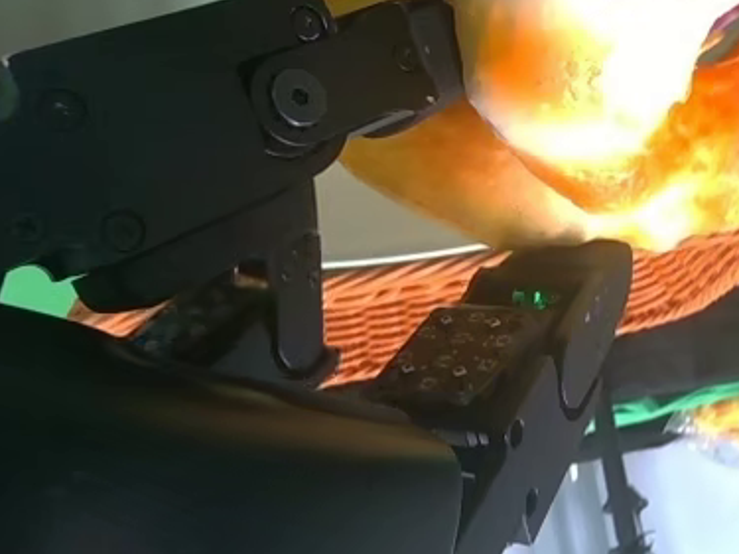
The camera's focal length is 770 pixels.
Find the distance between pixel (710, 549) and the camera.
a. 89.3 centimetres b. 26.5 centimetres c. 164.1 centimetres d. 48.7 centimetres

c

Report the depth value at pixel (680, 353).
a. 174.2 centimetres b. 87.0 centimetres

b

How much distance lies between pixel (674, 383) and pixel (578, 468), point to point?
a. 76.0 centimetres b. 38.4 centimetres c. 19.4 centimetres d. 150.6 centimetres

a

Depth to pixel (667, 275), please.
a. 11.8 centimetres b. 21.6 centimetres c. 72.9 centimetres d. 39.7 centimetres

d

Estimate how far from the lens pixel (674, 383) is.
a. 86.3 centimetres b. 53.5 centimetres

a

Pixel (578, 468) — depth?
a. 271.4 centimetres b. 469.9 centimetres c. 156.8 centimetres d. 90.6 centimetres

c

